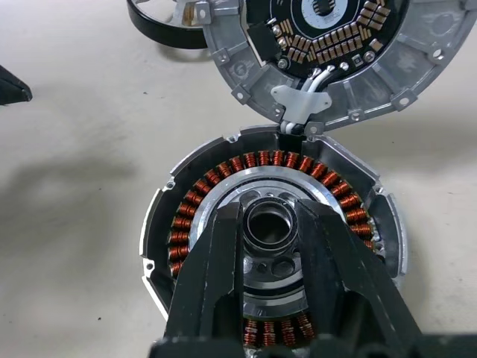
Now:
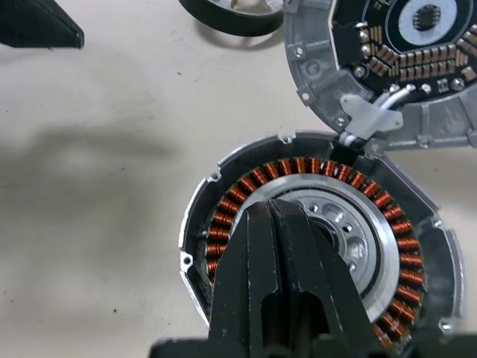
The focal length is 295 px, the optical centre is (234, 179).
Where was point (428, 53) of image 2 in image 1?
[335, 34]
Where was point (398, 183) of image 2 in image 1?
[341, 158]
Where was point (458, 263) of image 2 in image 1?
[399, 224]
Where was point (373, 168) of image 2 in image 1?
[319, 150]
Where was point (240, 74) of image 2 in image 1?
[199, 86]
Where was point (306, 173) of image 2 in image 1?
[256, 166]
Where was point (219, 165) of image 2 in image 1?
[172, 174]
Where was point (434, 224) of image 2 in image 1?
[377, 192]
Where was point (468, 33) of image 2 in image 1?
[363, 9]
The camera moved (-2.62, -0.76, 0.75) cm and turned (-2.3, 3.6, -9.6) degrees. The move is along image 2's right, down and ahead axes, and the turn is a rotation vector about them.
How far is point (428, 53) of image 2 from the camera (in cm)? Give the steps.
In image 1: (335, 34)
Lens distortion: small
Corrected for the turn = (335, 34) rotated by (2.3, -3.6, 9.6) degrees = (340, 40)
Parallax in x = 340 - 428 = -88 px
Pixels from centre = 340 - 234 = 106 px
Depth = (focal length × move right - pixels from centre × move ahead) / parallax = (295 × (-2.62) - 106 × 0.75) / (-88) = (-772.9 - 79.5) / (-88) = -852.4 / (-88) = 9.7 cm
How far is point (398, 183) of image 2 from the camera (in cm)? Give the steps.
In image 1: (341, 158)
Lens distortion: small
Corrected for the turn = (341, 158) rotated by (2.3, -3.6, 9.6) degrees = (324, 163)
Parallax in x = 324 - 398 = -74 px
Pixels from centre = 324 - 234 = 90 px
Depth = (focal length × move right - pixels from centre × move ahead) / parallax = (295 × (-2.62) - 90 × 0.75) / (-74) = (-772.9 - 67.5) / (-74) = -840.4 / (-74) = 11.4 cm
